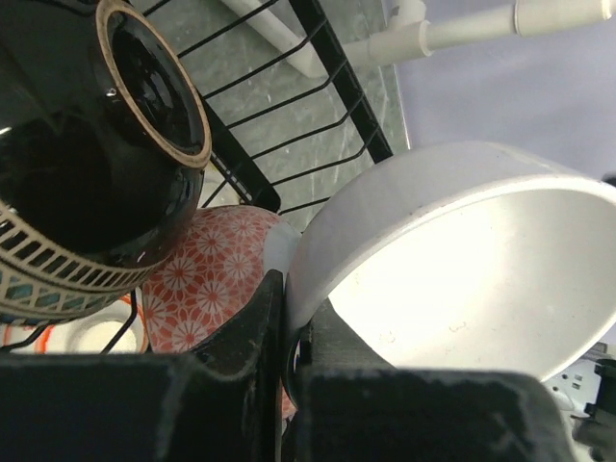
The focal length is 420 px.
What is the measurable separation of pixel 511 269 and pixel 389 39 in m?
0.342

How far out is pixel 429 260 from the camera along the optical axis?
16.4 centimetres

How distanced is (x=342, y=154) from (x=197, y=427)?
58.3 centimetres

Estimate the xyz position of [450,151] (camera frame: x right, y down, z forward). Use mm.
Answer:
(38, -21, 110)

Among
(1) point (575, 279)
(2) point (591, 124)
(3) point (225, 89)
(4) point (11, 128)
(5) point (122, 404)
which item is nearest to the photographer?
(5) point (122, 404)

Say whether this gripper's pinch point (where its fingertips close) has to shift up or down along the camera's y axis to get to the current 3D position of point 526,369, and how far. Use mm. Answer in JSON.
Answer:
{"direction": "down", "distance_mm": 35}

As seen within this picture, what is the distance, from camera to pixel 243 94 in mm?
476

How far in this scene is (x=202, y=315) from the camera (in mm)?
161

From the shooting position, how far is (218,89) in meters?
0.446

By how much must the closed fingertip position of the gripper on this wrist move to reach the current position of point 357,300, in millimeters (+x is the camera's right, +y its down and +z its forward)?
(23, 10, 17)

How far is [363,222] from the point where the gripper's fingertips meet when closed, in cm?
5.4

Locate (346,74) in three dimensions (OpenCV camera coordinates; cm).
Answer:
(2.2, -8.8, 23.4)

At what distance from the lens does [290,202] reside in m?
0.544

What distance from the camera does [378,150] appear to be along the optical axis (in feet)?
0.889

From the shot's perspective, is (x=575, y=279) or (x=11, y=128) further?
(x=575, y=279)

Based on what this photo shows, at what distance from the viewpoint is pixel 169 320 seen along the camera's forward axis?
0.532 feet

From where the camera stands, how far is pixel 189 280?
165 mm

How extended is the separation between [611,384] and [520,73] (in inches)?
16.70

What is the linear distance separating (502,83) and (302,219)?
367 millimetres

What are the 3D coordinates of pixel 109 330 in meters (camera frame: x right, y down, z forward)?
(-0.151, 0.076, 0.316)

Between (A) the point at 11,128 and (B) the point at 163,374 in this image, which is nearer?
(B) the point at 163,374

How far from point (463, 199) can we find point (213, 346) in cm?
6.1

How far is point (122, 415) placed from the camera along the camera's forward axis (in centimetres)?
3.1

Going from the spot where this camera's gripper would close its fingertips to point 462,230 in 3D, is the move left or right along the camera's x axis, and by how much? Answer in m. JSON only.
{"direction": "right", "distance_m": 0.061}

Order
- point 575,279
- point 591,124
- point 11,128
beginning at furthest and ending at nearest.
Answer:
point 591,124
point 575,279
point 11,128

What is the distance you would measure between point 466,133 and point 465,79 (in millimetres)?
88

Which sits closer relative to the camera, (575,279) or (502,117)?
(575,279)
